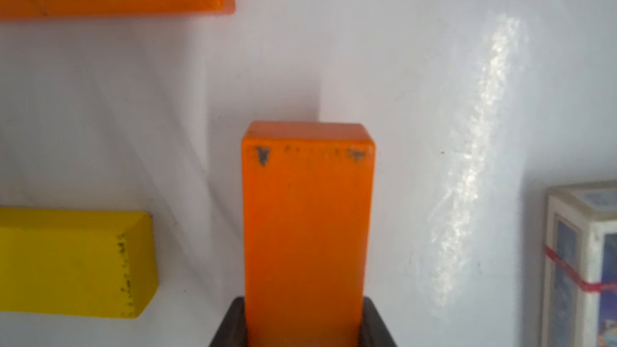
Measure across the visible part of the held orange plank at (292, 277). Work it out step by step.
Physical size ≈ 2.7 cm
Edges: (245, 277), (363, 277)
Size in the image = 363 − 245 = 118 px
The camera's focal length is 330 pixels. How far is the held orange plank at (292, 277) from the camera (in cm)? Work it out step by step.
Depth = focal length × physical size ÷ size in the image = 330 × 2.7 ÷ 118 = 7.6 cm
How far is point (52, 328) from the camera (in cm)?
12.8
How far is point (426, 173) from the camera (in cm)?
10.5
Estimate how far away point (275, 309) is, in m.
0.078
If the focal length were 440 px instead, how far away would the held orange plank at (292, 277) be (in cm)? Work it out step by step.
Depth = focal length × physical size ÷ size in the image = 440 × 2.7 ÷ 118 = 10.1 cm
